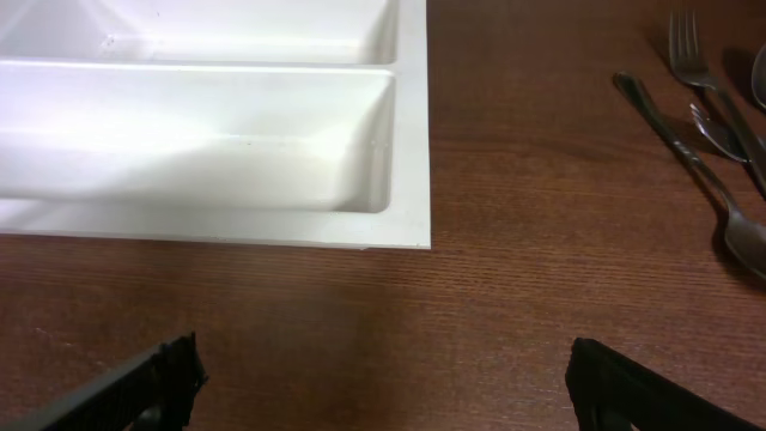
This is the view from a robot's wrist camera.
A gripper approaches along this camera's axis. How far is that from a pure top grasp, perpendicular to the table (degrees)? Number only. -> 32
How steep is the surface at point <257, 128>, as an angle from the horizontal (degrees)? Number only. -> 80
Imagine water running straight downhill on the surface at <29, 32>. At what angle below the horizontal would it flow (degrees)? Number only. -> 78
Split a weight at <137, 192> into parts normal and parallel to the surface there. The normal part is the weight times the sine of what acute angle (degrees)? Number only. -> 88
